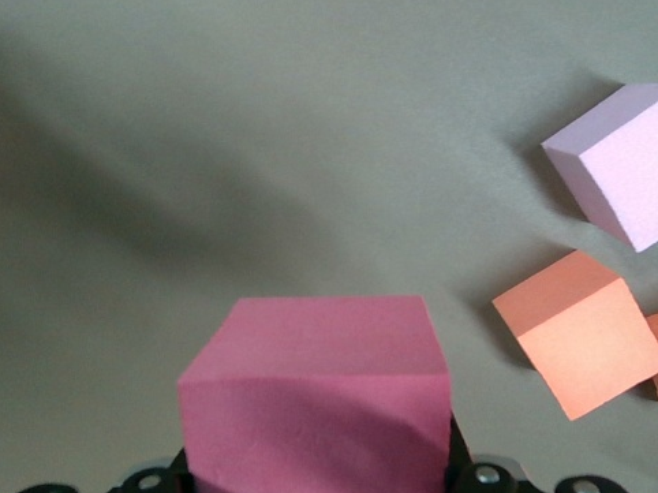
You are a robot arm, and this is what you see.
Which side of the pink block located at (316, 398) needs a block so the orange block located at (574, 316) can't slide sideways into it, right or left, from the camera's view?
Right
If the pink block located at (316, 398) and the orange block located at (574, 316) were accidentally swapped, on which side of the pink block located at (316, 398) would the orange block located at (574, 316) then be, right or left?
Left
Suppose a laser rangefinder on the camera measures both. Which reflection returns later, the orange block located at (574, 316) or the pink block located at (316, 398)?
The orange block
